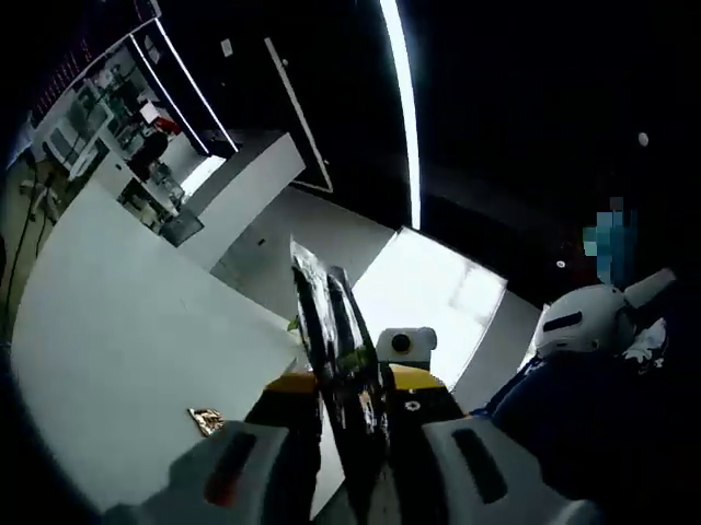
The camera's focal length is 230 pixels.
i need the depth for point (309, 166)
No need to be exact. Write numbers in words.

Three hundred sixty-six centimetres.

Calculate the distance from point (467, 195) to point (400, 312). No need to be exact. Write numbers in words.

One hundred sixty-four centimetres.

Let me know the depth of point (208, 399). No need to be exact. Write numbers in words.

Twenty-nine centimetres.

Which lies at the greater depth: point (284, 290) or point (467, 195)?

Point (284, 290).

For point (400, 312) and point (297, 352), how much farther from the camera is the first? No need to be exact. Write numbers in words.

One hundred sixty-six centimetres.

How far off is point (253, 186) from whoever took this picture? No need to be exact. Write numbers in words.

Two hundred ninety centimetres.

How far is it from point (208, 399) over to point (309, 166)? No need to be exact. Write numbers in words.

Three hundred ninety centimetres.

